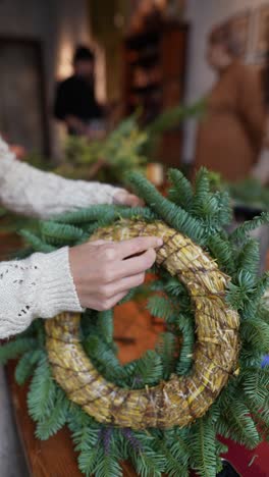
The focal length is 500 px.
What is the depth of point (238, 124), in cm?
269.0
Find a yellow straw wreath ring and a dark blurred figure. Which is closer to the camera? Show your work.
Yellow straw wreath ring: pixel (176, 388), depth ≈ 72.2 cm
Dark blurred figure: pixel (231, 111), depth ≈ 267.9 cm
Depths: 72.2 < 267.9
Closer: yellow straw wreath ring
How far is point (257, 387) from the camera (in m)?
0.69
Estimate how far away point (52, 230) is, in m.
0.78
